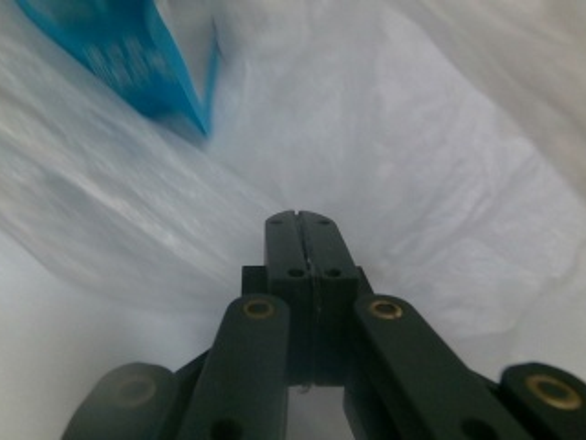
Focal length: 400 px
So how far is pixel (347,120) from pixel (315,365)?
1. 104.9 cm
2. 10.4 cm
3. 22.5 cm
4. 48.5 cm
2.
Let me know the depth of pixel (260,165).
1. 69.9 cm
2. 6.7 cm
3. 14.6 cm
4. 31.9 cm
3.
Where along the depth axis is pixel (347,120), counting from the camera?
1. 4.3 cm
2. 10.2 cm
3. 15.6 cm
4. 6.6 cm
3.
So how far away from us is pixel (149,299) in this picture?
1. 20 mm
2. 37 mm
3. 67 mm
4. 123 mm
4.
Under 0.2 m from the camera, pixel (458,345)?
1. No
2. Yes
2.
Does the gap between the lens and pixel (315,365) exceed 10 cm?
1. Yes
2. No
2.
